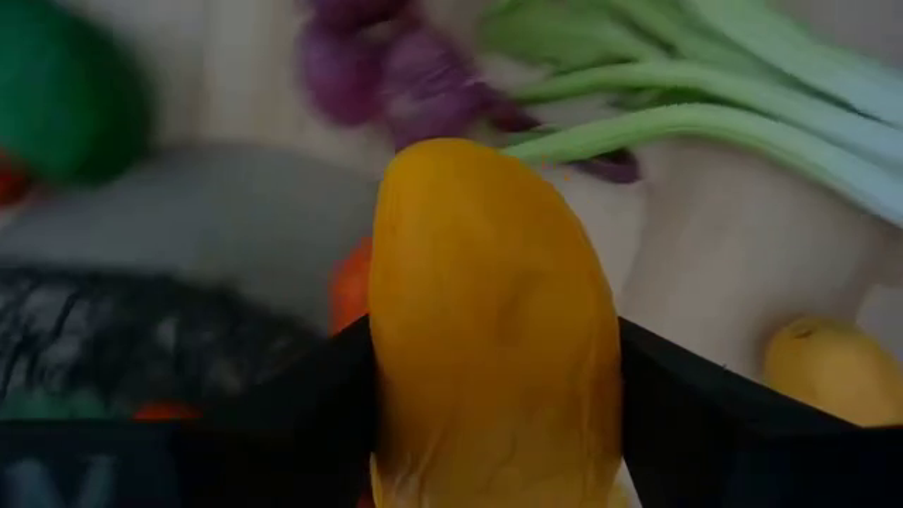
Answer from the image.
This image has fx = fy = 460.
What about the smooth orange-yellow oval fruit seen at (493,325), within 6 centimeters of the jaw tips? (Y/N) Y
